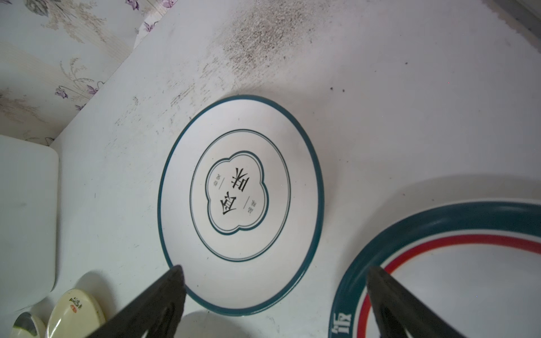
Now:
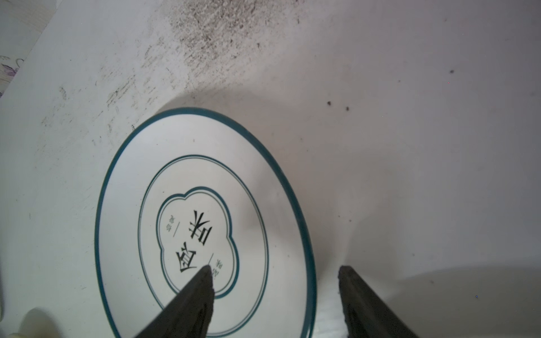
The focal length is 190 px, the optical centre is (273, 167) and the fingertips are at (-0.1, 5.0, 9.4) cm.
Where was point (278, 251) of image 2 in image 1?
[298, 184]
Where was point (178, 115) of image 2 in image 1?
[229, 101]
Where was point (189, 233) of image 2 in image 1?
[231, 185]
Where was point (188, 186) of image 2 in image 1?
[232, 152]
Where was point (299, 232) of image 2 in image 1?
[313, 164]
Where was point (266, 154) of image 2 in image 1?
[292, 118]
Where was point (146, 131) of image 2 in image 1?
[203, 116]
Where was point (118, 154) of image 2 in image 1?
[180, 135]
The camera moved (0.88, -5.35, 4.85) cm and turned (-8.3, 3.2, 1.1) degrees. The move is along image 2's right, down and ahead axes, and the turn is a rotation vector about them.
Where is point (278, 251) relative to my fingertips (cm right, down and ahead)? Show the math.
Match in image 1: (298, 184)
Lens distortion: small
Without the rotation = (298, 184) rotated by (8.3, -3.2, -1.1) degrees = (287, 156)
Disparity in y = 156 − 251 = -95 px
Pixels from centre = 156 − 167 = -11 px
Depth = (focal length × move down − pixels from centre × move ahead) ÷ disparity = (190 × (-5.35) − (-11) × 4.85) ÷ (-95) = (-1016.5 − (-53.35)) ÷ (-95) = -963.15 ÷ (-95) = 10.1 cm
Right of the camera ≈ 0.3 cm
Down from the camera ≈ 4.2 cm
Offset = (right, down, depth) − fingertips = (0.3, 4.2, 10.1) − (-0.1, 5.0, 9.4) = (0.4, -0.8, 0.7) cm
Between the fingers? maybe
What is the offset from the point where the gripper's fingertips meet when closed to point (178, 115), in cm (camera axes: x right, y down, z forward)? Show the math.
Match in image 1: (229, 101)
Lens distortion: small
Without the rotation = (229, 101) rotated by (8.3, -3.2, -1.1) degrees = (213, 68)
Disparity in y = 68 − 115 = -47 px
Pixels from centre = 68 − 167 = -99 px
Depth = (focal length × move down − pixels from centre × move ahead) ÷ disparity = (190 × (-5.35) − (-99) × 4.85) ÷ (-47) = (-1016.5 − (-480.15)) ÷ (-47) = -536.35 ÷ (-47) = 11.4 cm
Right of the camera ≈ -5.7 cm
Down from the camera ≈ -3.0 cm
Offset = (right, down, depth) − fingertips = (-5.7, -3.0, 11.4) − (-0.1, 5.0, 9.4) = (-5.6, -8.0, 2.0) cm
Between the fingers? no
